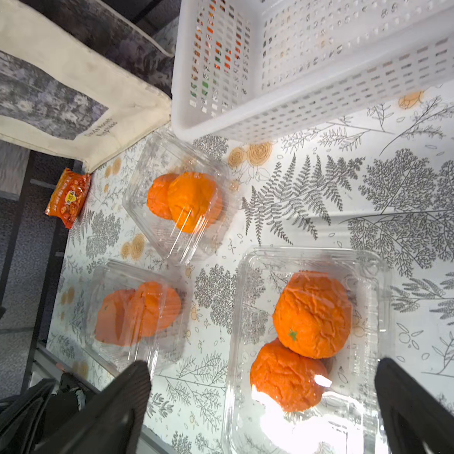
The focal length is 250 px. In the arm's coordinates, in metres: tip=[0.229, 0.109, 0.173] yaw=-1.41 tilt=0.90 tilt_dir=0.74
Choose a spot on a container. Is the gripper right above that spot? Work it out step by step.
Container: at (337, 426)
Going straight down, the gripper lands at: (367, 331)
Error right in the image ≈ -0.033 m
Error up in the image ≈ -0.078 m
Image right, in the arm's axes = (cos(yaw), sin(yaw)) = (cos(-1.41), sin(-1.41)) = (0.160, -0.987)
Image up, in the arm's axes = (-sin(yaw), cos(yaw)) = (0.987, 0.160)
Move = error right * image right + error up * image up = -0.033 * (0.160, -0.987) + (-0.078) * (0.987, 0.160) = (-0.082, 0.020) m
Goal = tip + move = (0.229, 0.109) + (-0.082, 0.020) = (0.147, 0.129) m
Length of the move = sqrt((-0.082)^2 + 0.020^2) = 0.084 m
Lined up (within 0.02 m)? 0.084 >= 0.02, so no
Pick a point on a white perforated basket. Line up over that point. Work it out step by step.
White perforated basket: at (279, 65)
Going straight down, the gripper lands at: (367, 331)
Error right in the image ≈ -0.078 m
Error up in the image ≈ 0.310 m
Image right, in the arm's axes = (cos(yaw), sin(yaw)) = (cos(-1.41), sin(-1.41)) = (0.160, -0.987)
Image up, in the arm's axes = (-sin(yaw), cos(yaw)) = (0.987, 0.160)
Move = error right * image right + error up * image up = -0.078 * (0.160, -0.987) + 0.310 * (0.987, 0.160) = (0.293, 0.127) m
Goal = tip + move = (0.229, 0.109) + (0.293, 0.127) = (0.522, 0.236) m
Length of the move = sqrt(0.293^2 + 0.127^2) = 0.319 m
Lined up before moving (within 0.02 m)? 0.319 >= 0.02, so no
